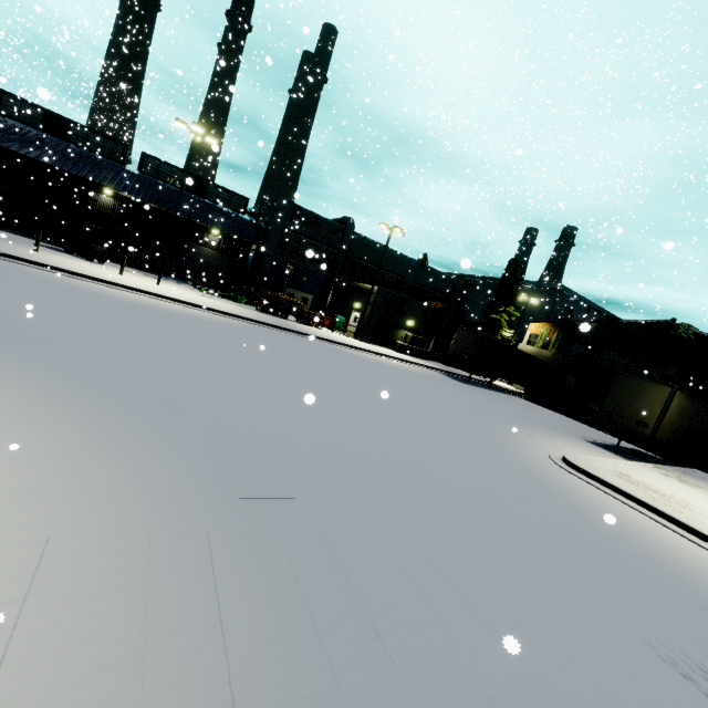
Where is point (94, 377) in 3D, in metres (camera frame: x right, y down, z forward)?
(-5.10, 0.47, 6.96)

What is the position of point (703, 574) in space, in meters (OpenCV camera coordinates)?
(7.15, 4.52, 7.25)

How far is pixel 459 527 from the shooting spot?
233 inches

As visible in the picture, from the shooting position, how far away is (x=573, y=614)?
15.3 feet

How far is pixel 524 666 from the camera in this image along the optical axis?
3615 mm

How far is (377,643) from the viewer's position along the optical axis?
3.32 metres

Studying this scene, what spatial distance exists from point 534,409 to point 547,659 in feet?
81.1

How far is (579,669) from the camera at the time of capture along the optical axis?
3.79 metres

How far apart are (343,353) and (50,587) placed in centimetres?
1929

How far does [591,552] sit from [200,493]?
6964 millimetres

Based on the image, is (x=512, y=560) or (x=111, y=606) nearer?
(x=111, y=606)

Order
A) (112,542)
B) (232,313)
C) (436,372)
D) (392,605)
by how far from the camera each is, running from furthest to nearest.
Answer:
(436,372), (232,313), (392,605), (112,542)

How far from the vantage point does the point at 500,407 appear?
69.7ft

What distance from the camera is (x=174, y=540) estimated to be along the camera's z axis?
371 cm

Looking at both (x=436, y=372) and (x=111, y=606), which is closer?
(x=111, y=606)

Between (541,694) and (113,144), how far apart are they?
46.0 meters

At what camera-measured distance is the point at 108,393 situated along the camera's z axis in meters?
6.53

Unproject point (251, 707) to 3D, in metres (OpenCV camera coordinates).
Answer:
(-0.72, 2.50, 2.50)

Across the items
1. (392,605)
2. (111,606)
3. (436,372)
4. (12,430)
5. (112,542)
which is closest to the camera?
(111,606)

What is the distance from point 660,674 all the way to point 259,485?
5390mm

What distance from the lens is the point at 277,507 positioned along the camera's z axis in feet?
15.9

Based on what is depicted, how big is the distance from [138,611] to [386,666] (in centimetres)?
217

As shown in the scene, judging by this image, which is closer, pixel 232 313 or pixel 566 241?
pixel 232 313
